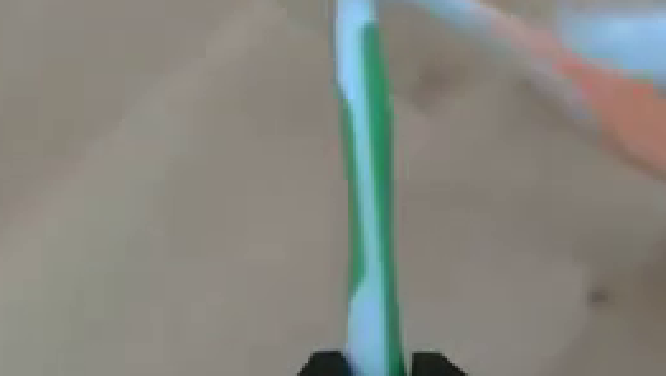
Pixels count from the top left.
From the camera, how far is the surface at (484, 143)?
Answer:
0.160 meters or so.
Determine whether the surface at (6, 143) is positioned at a distance of less than 0.3 meters from the camera.
Answer:
Yes.
From the viewpoint of this shot, is the surface at (341, 161) under 0.06 meters away?
Answer:
No.
camera to the surface at (13, 209) distance pls
Answer:
Around 0.160 meters.
How long would a straight line from the surface at (550, 346) to the surface at (308, 74) be?
Answer:
approx 0.070 meters
In three-dimensional space, how far apart are the surface at (504, 146) and the surface at (6, 143)?
Answer:
Straight line: 0.099 meters.
